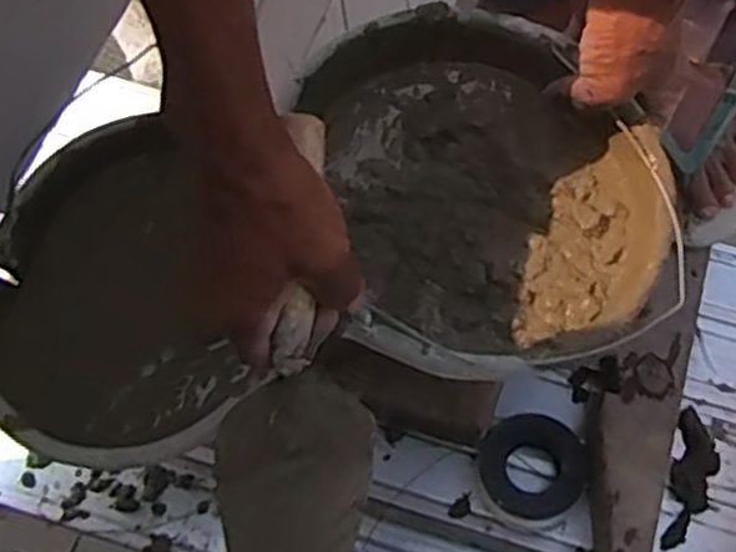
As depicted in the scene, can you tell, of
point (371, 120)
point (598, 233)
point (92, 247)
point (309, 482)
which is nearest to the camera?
point (309, 482)

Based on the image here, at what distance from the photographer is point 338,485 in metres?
0.484

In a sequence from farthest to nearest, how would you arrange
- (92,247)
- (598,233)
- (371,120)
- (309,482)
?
(92,247), (371,120), (598,233), (309,482)

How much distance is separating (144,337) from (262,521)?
21.2 cm

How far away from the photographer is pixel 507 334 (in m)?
0.532

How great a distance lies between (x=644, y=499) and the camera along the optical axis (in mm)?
633

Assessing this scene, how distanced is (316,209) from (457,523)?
0.385 meters

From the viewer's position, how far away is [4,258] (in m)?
0.640

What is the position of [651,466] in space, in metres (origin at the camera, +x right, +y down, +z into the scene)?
(0.214, 0.142, 0.641)

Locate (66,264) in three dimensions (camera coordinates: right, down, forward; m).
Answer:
(-0.216, -0.011, 0.660)

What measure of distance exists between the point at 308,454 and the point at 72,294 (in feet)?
0.844

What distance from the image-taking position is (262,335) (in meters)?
0.456

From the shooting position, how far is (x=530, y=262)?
534 mm

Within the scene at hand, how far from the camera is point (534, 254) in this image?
535mm

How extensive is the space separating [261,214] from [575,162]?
24.7cm

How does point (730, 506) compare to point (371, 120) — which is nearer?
point (371, 120)

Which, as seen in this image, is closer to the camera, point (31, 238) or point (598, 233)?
point (598, 233)

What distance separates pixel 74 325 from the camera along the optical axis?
0.645 meters

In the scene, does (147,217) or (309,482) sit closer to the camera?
(309,482)

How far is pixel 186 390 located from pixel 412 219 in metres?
0.199

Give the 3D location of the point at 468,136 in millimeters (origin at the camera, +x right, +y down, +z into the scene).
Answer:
(70, -96, 579)

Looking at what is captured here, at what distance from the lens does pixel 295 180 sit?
0.419 meters

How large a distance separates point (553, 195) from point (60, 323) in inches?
14.08
